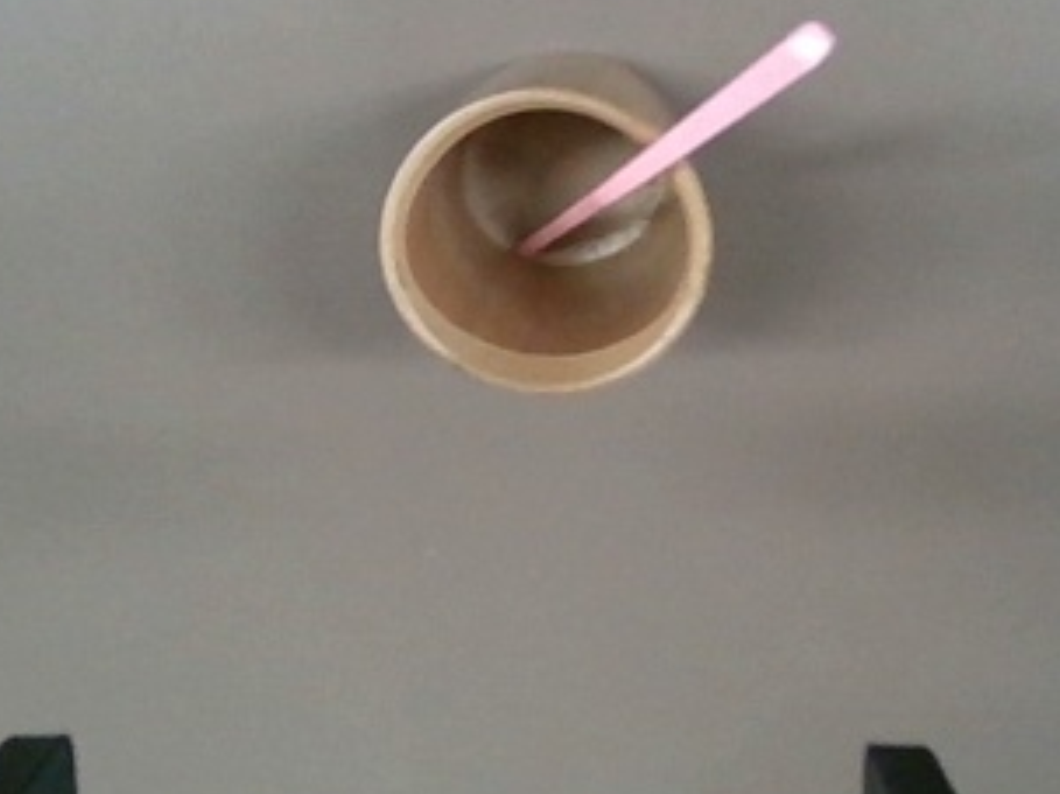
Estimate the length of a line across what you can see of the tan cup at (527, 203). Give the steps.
True size ≈ 8.2 cm
Endpoints: (443, 119), (668, 344)
Apparent size = √((668 - 443)² + (344 - 119)²) = 318 px
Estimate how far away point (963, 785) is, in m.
0.518
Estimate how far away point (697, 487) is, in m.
0.494
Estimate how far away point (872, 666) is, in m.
0.508
